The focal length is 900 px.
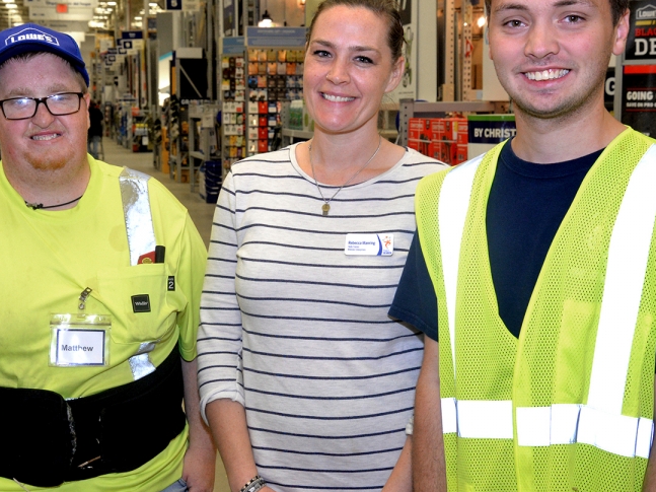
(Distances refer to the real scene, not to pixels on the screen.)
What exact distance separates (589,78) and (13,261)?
3.27 ft

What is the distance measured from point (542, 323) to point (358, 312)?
17.0 inches

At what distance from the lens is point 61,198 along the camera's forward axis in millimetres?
1633

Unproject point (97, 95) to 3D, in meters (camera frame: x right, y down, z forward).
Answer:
(-11.07, -7.22, 42.91)

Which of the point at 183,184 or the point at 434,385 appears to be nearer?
the point at 434,385

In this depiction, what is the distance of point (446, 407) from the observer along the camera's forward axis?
4.52 feet

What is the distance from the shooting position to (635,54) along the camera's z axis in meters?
4.10

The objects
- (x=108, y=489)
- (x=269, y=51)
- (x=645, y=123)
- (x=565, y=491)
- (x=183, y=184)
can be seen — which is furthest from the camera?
(x=183, y=184)

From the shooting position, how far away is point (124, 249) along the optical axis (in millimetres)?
1645

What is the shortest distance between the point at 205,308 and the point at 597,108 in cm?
82

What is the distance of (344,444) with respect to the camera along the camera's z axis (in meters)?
1.64

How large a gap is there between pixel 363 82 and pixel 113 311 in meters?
0.62

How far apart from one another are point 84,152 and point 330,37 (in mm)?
508

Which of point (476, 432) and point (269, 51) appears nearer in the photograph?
point (476, 432)

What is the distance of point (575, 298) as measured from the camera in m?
1.26

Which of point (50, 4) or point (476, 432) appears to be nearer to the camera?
point (476, 432)

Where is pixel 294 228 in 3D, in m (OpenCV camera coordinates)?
(-0.06, -0.03, 1.69)

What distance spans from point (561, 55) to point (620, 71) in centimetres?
307

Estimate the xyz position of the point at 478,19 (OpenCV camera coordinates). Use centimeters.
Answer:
(111, -168, 674)

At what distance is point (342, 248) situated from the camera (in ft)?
5.43

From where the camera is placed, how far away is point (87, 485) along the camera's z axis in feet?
5.19

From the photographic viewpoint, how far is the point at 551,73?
1.29 m

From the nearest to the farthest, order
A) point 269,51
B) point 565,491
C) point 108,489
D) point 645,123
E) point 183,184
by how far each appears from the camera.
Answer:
point 565,491
point 108,489
point 645,123
point 269,51
point 183,184
